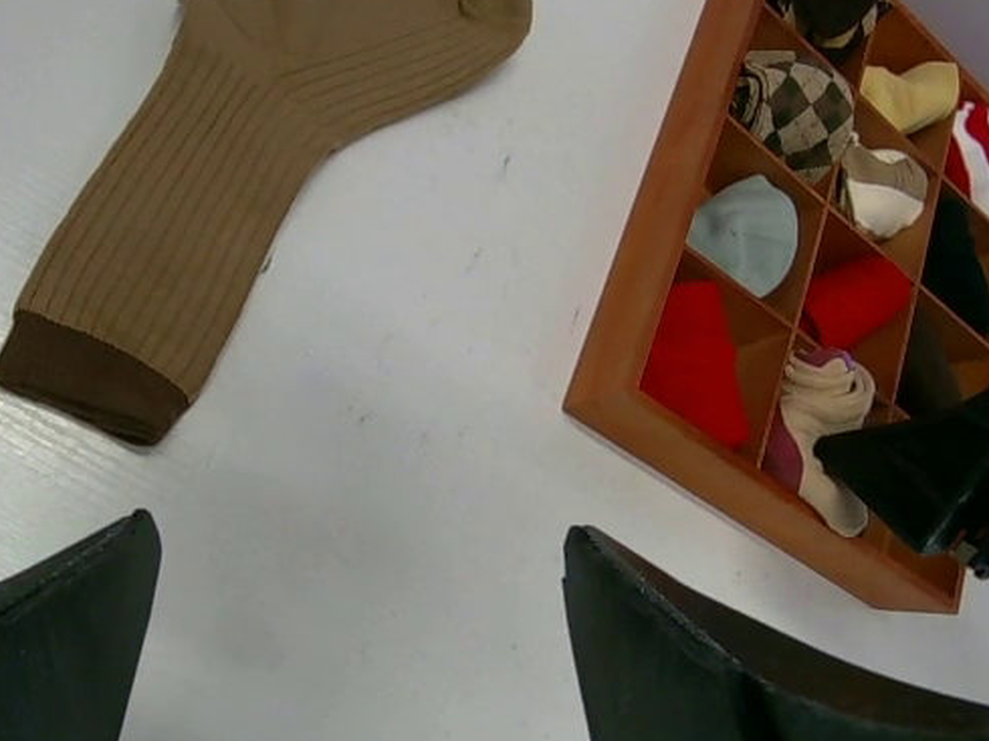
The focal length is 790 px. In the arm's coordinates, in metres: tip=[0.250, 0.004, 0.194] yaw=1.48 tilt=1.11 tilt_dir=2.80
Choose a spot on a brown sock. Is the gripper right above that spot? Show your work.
Brown sock: at (293, 67)
Where the gripper would land: (171, 559)
Offset right in the image ≈ 0.039 m
Offset up in the image ≈ 0.220 m
Image right, in the arm's axes = (cos(yaw), sin(yaw)) = (cos(1.48), sin(1.48)) = (0.091, 0.996)
Image up, in the arm's axes = (-sin(yaw), cos(yaw)) = (-0.996, 0.091)
Move = offset right * image right + offset up * image up = 0.039 * (0.091, 0.996) + 0.220 * (-0.996, 0.091) = (-0.216, 0.059) m
Goal = tip + move = (0.250, 0.004) + (-0.216, 0.059) = (0.034, 0.063) m
Distance to move = sqrt((-0.216)^2 + 0.059^2) = 0.224 m
Lined up (within 0.02 m)? 0.224 >= 0.02, so no
